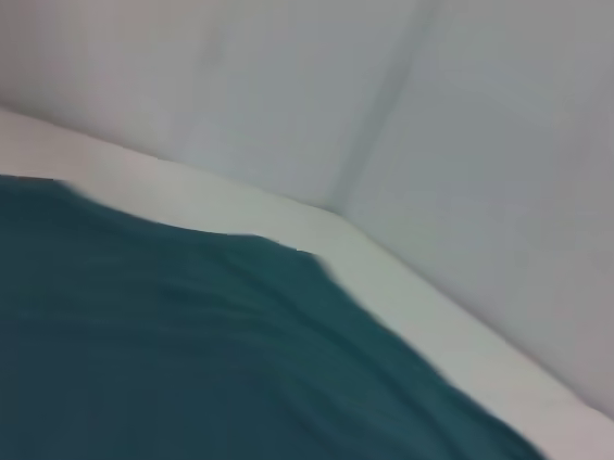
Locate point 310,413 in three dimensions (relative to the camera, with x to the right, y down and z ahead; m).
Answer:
(0.002, 0.130, 0.466)

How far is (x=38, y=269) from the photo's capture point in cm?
47.4

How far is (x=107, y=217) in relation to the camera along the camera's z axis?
0.630m

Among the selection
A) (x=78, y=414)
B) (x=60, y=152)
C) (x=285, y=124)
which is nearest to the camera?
(x=78, y=414)

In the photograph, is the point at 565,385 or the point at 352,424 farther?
the point at 565,385

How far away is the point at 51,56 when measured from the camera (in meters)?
0.852

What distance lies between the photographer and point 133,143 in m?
0.974

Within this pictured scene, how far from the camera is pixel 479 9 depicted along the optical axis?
1.117 m

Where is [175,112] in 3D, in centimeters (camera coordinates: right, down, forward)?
(-19.7, -17.7, 99.0)

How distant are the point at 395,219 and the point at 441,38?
1.062ft

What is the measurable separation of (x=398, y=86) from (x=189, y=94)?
1.354 feet

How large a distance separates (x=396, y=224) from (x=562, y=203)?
0.956 feet

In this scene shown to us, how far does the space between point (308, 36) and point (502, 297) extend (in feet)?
1.663

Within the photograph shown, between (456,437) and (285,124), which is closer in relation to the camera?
(456,437)

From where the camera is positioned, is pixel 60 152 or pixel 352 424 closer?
pixel 352 424

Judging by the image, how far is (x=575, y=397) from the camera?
0.880 metres

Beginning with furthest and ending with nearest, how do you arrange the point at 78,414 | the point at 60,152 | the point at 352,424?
1. the point at 60,152
2. the point at 352,424
3. the point at 78,414

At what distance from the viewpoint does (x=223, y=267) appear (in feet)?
2.174

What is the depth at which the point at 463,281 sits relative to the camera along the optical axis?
1062 mm

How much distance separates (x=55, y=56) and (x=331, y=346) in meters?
0.542

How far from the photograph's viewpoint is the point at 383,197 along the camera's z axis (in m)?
1.204

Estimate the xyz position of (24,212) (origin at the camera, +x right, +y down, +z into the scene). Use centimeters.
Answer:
(-23.7, -1.5, 55.2)

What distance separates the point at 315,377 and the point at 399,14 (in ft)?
2.624
